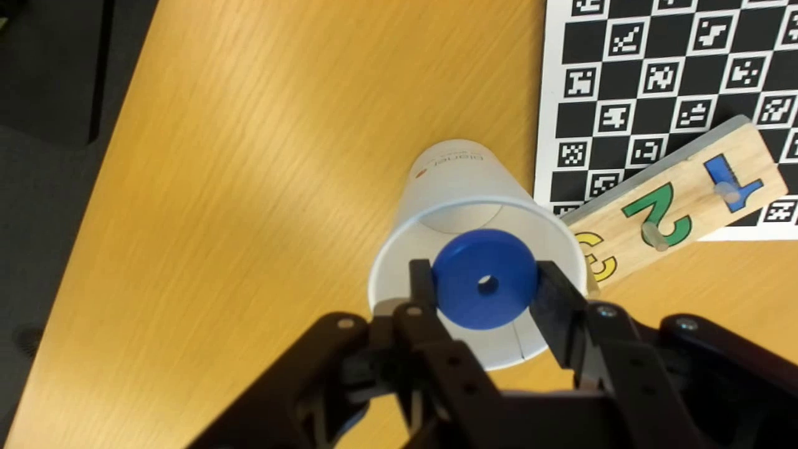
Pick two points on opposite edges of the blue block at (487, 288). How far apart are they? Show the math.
Real span ~ 3.7 cm
Endpoints: (476, 230), (495, 327)
Span in the image = sqrt((495 - 476)**2 + (327 - 230)**2) = 99 px
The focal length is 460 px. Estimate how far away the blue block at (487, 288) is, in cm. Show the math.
Depth = focal length * real span / span in the image = 460 * 3.7 / 99 = 17.2 cm
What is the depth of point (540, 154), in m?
0.263
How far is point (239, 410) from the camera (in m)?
0.089
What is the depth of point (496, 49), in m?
0.241
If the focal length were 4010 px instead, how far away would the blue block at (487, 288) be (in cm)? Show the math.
Depth = focal length * real span / span in the image = 4010 * 3.7 / 99 = 149.9 cm
